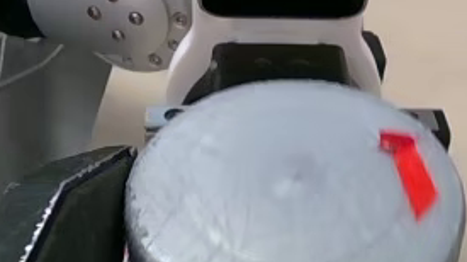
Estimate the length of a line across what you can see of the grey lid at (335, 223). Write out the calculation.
Physical size: about 4.4 cm
Edge pixels: (126, 223), (464, 223)
Size in the image = 464 - 126 = 338 px
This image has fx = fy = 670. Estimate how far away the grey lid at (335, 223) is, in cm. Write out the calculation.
Distance from the camera = focal length * physical size / size in the image = 670 * 4.4 / 338 = 8.7 cm
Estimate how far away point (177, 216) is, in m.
0.09
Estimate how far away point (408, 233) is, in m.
0.08
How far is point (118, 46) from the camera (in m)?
0.28
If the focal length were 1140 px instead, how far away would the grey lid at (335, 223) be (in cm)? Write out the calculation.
Distance from the camera = focal length * physical size / size in the image = 1140 * 4.4 / 338 = 14.8 cm
